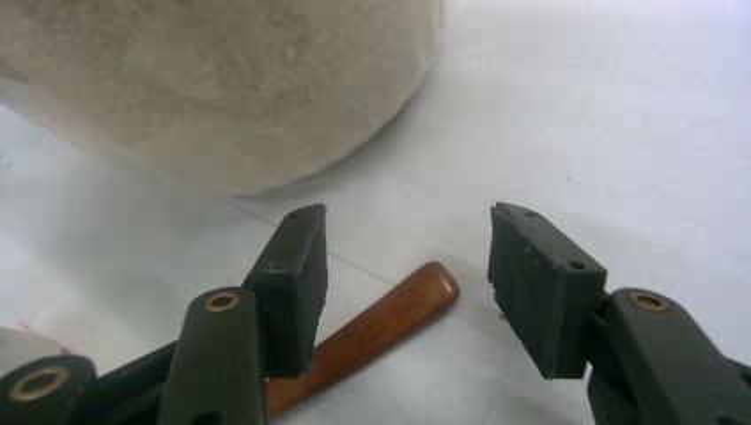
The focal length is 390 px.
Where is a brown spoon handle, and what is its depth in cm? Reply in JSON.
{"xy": [425, 294], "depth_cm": 12.4}
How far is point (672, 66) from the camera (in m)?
0.14
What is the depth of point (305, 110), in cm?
11.8
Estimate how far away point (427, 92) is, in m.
0.17
